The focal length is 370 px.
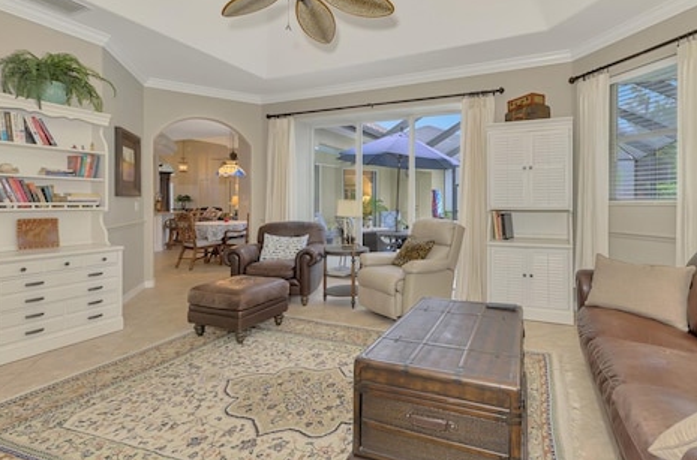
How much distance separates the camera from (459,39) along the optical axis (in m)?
3.77

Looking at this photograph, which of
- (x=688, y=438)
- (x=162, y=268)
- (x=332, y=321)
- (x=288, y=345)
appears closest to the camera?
(x=688, y=438)

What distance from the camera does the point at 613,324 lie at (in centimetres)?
216

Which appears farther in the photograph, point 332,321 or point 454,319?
point 332,321

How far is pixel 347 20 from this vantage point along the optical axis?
4236 millimetres

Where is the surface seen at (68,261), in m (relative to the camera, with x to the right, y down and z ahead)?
(-2.33, 0.24, 3.57)

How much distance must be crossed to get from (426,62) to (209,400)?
402cm

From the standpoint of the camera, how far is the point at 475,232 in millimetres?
4442

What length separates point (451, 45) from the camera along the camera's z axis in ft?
12.6

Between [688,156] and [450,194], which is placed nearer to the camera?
[688,156]

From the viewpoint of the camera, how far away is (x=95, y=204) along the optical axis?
390 cm

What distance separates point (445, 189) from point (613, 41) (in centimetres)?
270

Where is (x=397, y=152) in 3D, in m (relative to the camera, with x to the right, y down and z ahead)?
(0.78, -1.19, 5.49)

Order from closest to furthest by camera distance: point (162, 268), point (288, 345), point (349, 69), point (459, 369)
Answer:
point (459, 369) < point (288, 345) < point (349, 69) < point (162, 268)

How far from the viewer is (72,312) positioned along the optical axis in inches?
143

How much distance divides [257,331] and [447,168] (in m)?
3.28

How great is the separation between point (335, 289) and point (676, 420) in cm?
381

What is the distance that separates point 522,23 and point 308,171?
3928 millimetres

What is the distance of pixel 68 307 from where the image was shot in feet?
11.8

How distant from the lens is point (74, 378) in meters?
2.93

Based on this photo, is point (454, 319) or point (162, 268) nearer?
point (454, 319)

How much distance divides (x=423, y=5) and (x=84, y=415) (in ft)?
14.3

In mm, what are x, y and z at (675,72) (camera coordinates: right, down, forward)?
(2945, -1414, 2879)
